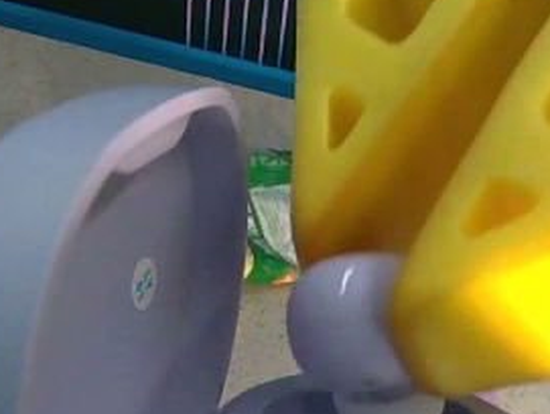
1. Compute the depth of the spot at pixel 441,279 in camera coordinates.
7 centimetres.
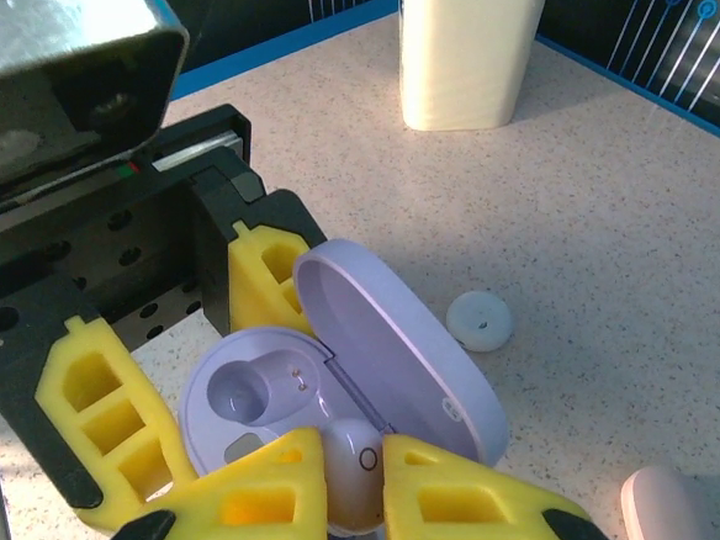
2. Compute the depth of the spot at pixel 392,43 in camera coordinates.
64 centimetres.
